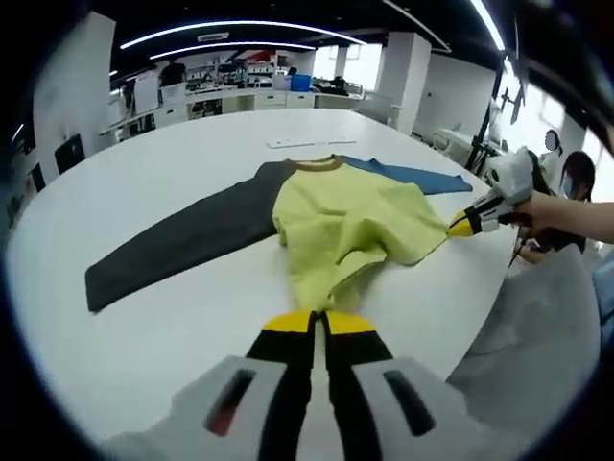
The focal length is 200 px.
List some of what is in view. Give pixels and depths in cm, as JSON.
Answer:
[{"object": "round white table", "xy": [144, 192], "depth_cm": 30.0}, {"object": "thin white strip", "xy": [302, 143], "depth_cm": 54.1}]

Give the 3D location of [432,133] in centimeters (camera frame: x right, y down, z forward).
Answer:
(284.2, -224.2, 400.6)

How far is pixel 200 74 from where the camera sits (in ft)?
12.565

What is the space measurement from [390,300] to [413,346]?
60 mm

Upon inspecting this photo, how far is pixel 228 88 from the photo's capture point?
365.3cm

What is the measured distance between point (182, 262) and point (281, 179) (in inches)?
8.97

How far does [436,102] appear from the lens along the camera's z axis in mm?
3590

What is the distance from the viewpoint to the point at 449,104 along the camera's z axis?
3331 millimetres

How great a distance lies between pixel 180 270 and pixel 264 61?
253.73 inches

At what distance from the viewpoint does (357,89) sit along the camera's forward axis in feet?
12.767

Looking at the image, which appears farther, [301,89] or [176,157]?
[301,89]

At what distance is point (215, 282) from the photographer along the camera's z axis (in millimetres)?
196

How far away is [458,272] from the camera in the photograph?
0.242 meters

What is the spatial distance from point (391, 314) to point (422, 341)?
0.048 m

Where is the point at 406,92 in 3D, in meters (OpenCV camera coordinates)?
(1.898, -2.777, 3.295)

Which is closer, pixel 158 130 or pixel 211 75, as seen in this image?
pixel 158 130

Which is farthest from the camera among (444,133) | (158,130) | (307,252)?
(444,133)

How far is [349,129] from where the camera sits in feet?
2.449
